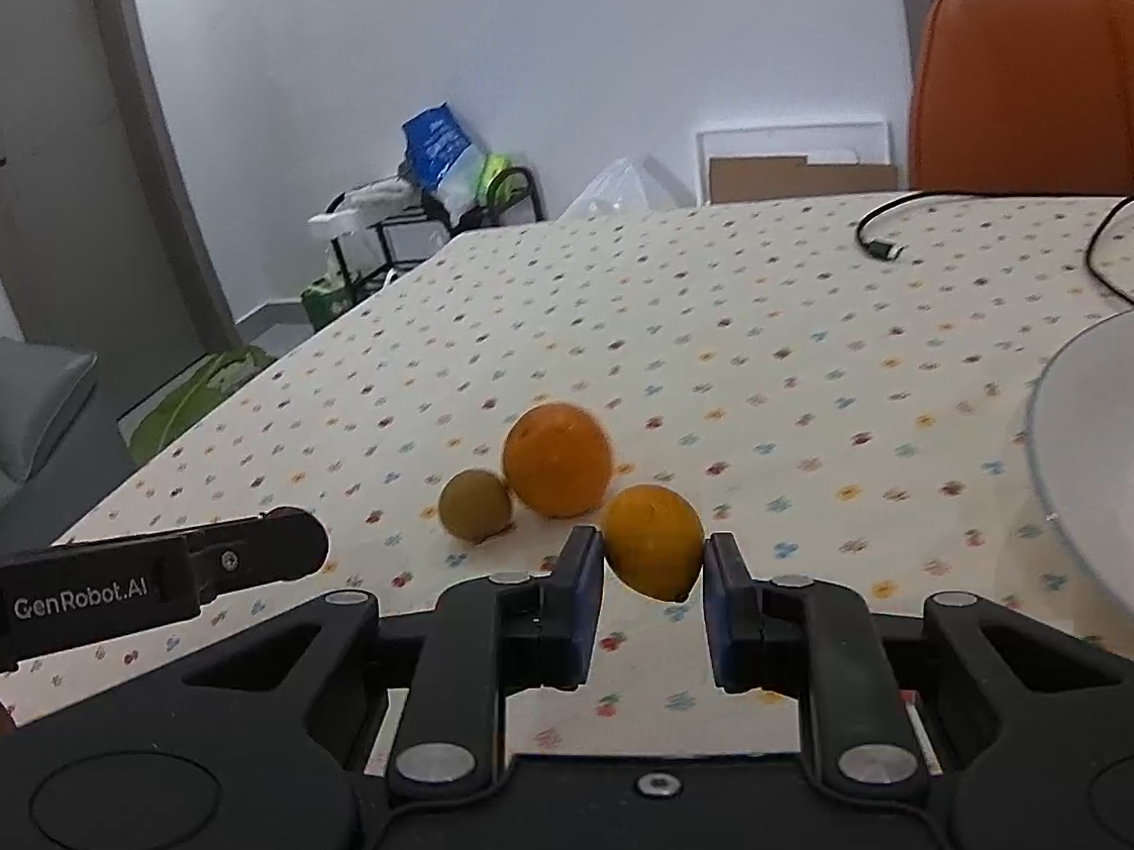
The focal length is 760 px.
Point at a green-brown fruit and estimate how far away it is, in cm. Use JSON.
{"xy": [477, 508], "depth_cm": 26.0}
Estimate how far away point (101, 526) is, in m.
0.310
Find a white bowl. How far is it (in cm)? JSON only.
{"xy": [1094, 398], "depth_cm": 22.6}
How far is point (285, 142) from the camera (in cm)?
218.0
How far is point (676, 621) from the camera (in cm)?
21.7
